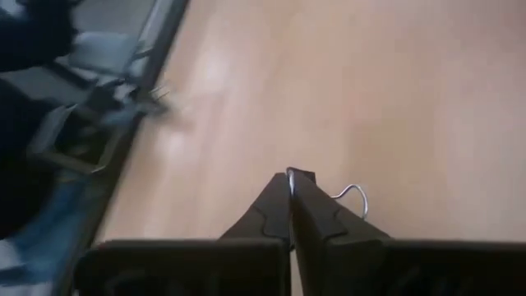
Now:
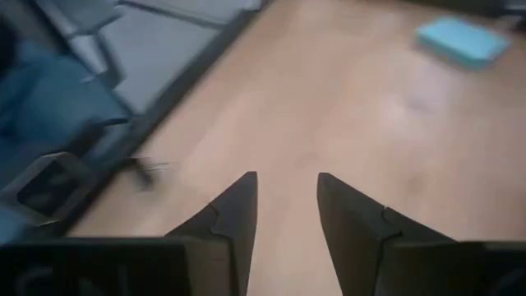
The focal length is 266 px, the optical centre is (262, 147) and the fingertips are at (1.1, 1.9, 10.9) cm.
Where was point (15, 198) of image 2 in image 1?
[55, 149]
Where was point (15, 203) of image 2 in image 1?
[59, 154]
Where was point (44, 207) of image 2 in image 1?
[87, 156]
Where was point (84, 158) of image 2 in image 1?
[101, 110]
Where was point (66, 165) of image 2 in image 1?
[86, 117]
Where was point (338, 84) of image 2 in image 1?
out of view
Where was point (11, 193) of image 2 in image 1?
[52, 146]
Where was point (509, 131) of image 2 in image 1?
out of view
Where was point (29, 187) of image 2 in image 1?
[63, 139]
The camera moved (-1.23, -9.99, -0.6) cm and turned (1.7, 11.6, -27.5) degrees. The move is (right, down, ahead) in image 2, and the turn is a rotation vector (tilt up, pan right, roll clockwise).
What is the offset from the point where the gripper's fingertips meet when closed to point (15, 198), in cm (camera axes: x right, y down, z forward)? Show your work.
Same point in image 1: (55, 149)
Lens distortion: small
Without the rotation = (55, 149) rotated by (-1.7, -11.6, 27.5) degrees = (-18, 28)
Shift in y = 28 - 198 = -170 px
Pixels from centre = 28 - 147 = -119 px
Depth = (focal length * move down - pixels from centre * move ahead) / shift = (266 * (-9.99) - (-119) * (-0.6)) / (-170) = (-2657.34 - 71.4) / (-170) = -2728.74 / (-170) = 16.1 cm
Right of the camera ≈ -15.2 cm
Down from the camera ≈ 3.1 cm
Offset = (right, down, depth) - fingertips = (-15.2, 3.1, 16.1) - (1.1, 1.9, 10.9) = (-16.3, 1.2, 5.2) cm
Would closing now pinch that exact spot? no
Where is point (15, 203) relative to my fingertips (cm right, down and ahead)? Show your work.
Same point in image 1: (59, 154)
Lens distortion: small
Without the rotation = (59, 154) rotated by (-1.7, -11.6, 27.5) degrees = (-16, 36)
Shift in y = 36 - 203 = -167 px
Pixels from centre = 36 - 147 = -111 px
Depth = (focal length * move down - pixels from centre * move ahead) / shift = (266 * (-9.99) - (-111) * (-0.6)) / (-167) = (-2657.34 - 66.6) / (-167) = -2723.94 / (-167) = 16.3 cm
Right of the camera ≈ -15.3 cm
Down from the camera ≈ 3.5 cm
Offset = (right, down, depth) - fingertips = (-15.3, 3.5, 16.3) - (1.1, 1.9, 10.9) = (-16.4, 1.6, 5.4) cm
Would closing now pinch that exact spot? no
